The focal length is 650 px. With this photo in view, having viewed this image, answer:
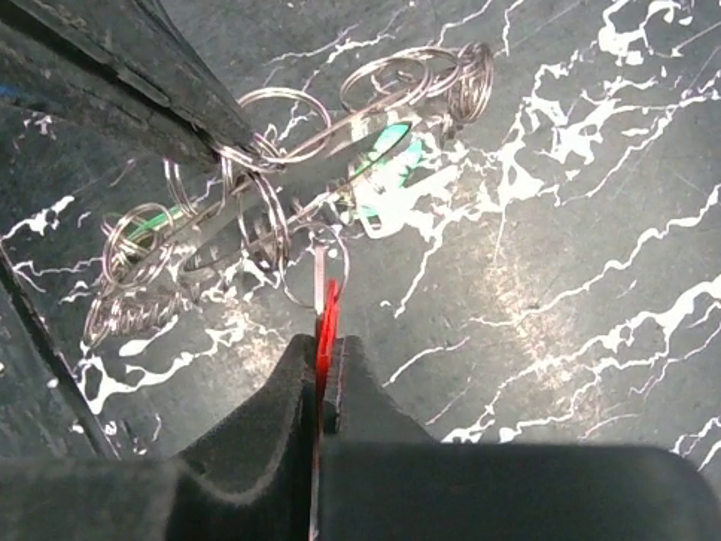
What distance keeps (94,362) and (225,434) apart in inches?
10.22

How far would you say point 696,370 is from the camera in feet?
1.02

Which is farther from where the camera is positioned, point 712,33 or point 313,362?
point 712,33

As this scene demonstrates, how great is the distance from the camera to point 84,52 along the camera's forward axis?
9.8 cm

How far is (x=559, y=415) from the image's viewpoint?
0.32 m

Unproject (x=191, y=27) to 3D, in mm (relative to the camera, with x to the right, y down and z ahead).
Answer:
(-84, -120, 319)

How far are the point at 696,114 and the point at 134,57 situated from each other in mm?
290

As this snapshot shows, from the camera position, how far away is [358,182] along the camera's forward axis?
0.32 metres

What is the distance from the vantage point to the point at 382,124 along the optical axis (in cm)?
31.5

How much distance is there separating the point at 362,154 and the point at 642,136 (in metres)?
0.14

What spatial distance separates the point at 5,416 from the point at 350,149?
22.1 cm

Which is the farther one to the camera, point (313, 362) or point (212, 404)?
point (212, 404)

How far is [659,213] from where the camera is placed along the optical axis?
0.31 metres

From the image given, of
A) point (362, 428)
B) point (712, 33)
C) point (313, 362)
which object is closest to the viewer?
point (362, 428)

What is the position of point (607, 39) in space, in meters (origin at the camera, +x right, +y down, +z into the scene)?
(0.119, -0.111, 0.311)

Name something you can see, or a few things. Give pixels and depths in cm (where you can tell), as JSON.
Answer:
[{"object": "green key", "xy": [380, 142], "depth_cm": 31.5}, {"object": "red key", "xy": [329, 316]}]

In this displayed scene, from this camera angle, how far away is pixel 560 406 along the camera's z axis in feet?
1.03

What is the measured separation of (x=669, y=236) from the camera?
0.31m
